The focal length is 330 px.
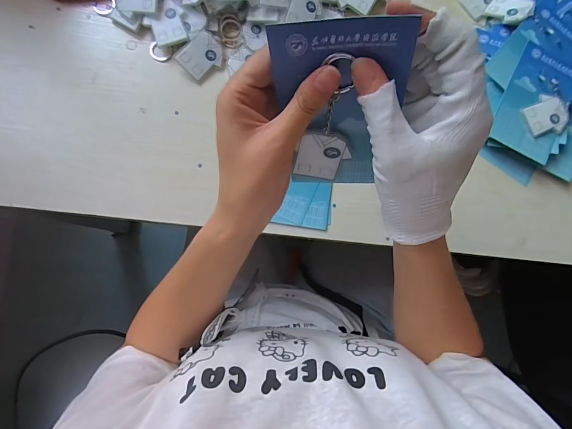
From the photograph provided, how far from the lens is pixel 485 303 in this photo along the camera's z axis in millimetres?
907

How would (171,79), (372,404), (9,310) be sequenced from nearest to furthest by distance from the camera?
(372,404) < (171,79) < (9,310)

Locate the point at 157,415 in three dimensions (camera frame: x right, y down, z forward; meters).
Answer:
(-0.087, 0.137, 0.228)

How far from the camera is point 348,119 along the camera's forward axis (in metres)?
0.222

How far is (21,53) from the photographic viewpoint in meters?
0.399

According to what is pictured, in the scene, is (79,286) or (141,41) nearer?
(141,41)

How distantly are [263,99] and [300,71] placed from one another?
3.2cm

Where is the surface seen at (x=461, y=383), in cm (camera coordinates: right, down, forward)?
(15.4, 14.7, 28.2)

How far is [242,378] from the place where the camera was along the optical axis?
0.806 ft

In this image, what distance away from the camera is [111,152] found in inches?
14.95

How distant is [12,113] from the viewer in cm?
38.2

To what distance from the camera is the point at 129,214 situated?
0.365 meters

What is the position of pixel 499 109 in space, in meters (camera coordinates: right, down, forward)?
(0.257, -0.127, 0.388)

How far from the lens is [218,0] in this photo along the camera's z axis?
395mm

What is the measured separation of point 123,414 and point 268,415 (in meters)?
0.105

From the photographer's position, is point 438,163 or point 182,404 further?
point 182,404

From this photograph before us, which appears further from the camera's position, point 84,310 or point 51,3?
point 84,310

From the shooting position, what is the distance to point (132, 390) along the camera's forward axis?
26.2cm

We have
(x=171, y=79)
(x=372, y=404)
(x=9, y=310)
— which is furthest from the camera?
(x=9, y=310)

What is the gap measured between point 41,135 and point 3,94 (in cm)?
6.6

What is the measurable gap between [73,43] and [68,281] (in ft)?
3.149

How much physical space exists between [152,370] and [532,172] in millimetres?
483

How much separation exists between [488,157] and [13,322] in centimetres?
137.1
